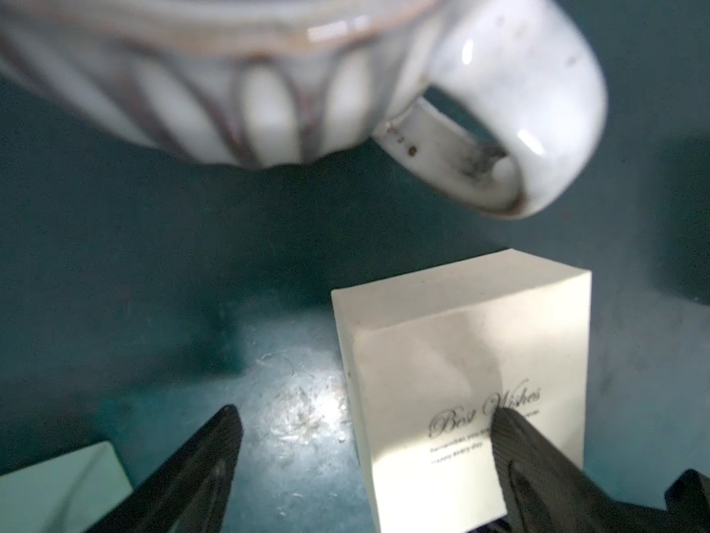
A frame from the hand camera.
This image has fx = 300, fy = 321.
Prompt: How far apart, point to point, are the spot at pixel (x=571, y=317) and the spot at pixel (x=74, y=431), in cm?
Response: Roughly 16.4 centimetres in a straight line.

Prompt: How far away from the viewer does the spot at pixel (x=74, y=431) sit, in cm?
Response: Depth: 10.4 centimetres.

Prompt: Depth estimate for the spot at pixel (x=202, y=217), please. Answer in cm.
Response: The camera is 9.7 centimetres from the spot at pixel (x=202, y=217).

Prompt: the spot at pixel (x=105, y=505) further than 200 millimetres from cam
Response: no

